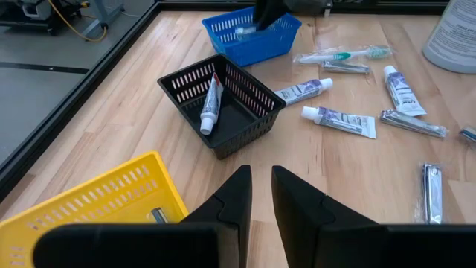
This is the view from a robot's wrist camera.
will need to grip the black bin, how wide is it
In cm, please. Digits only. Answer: 11.4
